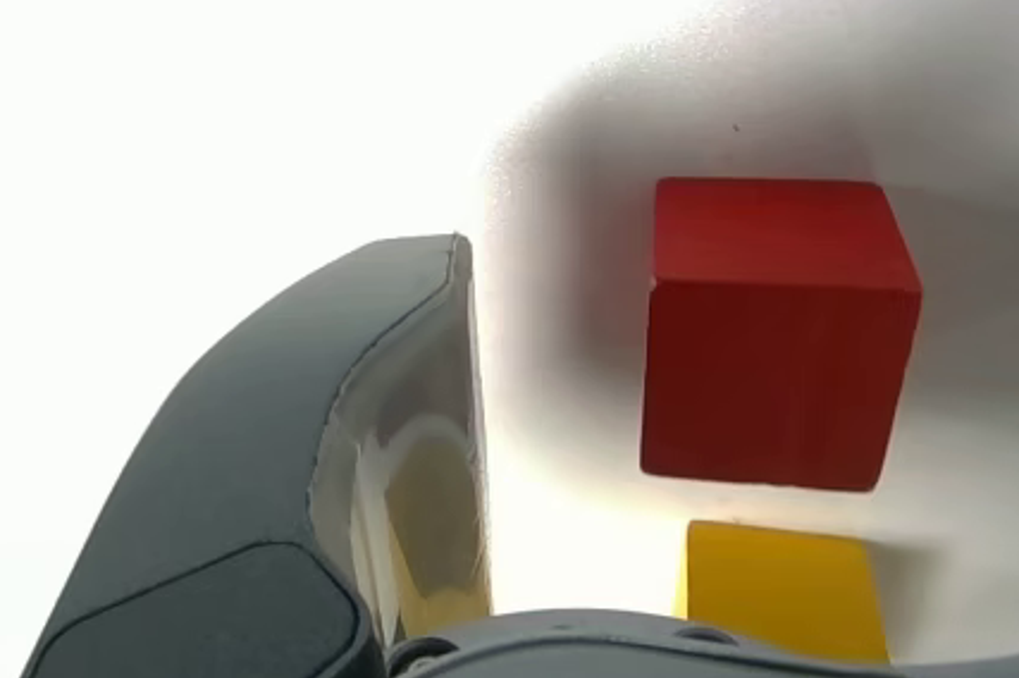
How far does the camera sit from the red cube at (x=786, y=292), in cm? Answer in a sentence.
The depth of the red cube at (x=786, y=292) is 14.1 centimetres.

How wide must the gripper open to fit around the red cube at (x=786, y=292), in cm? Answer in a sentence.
To fit around the red cube at (x=786, y=292), the fingers should spread 3.9 centimetres.

